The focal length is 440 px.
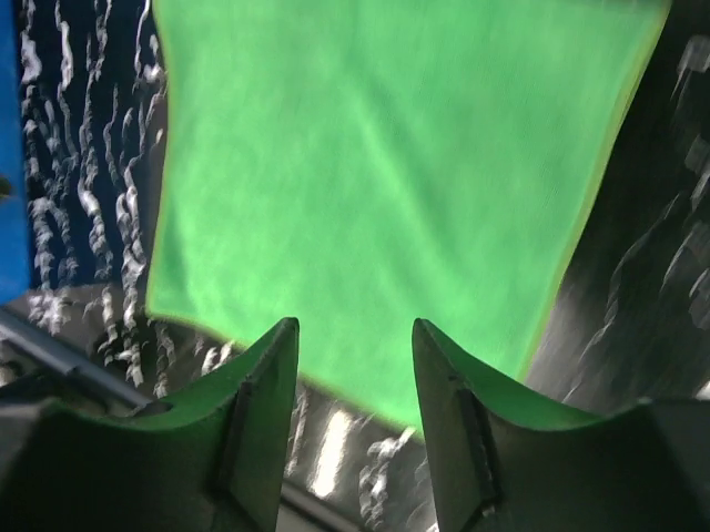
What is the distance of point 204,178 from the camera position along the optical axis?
0.34 m

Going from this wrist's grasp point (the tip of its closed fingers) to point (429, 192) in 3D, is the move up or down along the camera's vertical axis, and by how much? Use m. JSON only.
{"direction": "up", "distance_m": 0.067}

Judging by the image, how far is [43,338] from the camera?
0.51 m

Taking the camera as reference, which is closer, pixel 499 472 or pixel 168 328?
pixel 499 472

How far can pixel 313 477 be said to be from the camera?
37.2 cm

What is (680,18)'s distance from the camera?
0.653 feet

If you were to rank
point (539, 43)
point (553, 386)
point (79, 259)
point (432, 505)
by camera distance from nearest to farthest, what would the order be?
point (539, 43), point (553, 386), point (432, 505), point (79, 259)

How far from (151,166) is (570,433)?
395 millimetres

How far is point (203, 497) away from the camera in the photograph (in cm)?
6.3

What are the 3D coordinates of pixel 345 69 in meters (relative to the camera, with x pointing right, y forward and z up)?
(-0.009, 0.270, 0.126)

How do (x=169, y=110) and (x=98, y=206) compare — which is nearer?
(x=169, y=110)

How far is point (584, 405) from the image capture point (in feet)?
0.85

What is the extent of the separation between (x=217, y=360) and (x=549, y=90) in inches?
13.03

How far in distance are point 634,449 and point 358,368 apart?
0.958ft

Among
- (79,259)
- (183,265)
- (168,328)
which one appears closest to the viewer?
(183,265)

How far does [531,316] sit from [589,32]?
15.4 centimetres

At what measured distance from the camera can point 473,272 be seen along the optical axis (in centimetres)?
26.6

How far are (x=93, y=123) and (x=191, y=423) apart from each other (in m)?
0.42

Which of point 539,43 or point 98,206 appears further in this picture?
point 98,206

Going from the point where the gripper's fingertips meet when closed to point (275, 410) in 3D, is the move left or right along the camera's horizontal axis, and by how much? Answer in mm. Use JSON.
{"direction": "left", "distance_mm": 20}

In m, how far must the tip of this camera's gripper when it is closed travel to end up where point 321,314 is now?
0.18

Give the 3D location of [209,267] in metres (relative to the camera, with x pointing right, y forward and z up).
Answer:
(-0.125, 0.362, 0.003)

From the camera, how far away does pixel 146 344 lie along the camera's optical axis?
428mm

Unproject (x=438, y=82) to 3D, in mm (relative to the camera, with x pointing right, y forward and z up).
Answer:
(46, 249, 109)

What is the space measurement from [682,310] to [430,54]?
195 millimetres

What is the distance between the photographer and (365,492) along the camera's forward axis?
35.1cm

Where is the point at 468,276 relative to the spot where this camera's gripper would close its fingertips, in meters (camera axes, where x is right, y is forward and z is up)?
(0.069, 0.119, 0.016)
